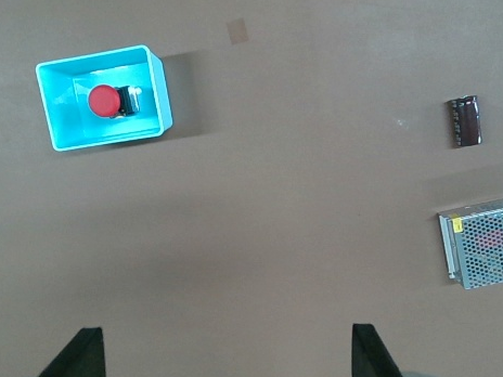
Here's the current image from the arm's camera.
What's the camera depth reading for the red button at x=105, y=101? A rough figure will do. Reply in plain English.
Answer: I'd say 502 mm.
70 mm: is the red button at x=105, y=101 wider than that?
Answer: no
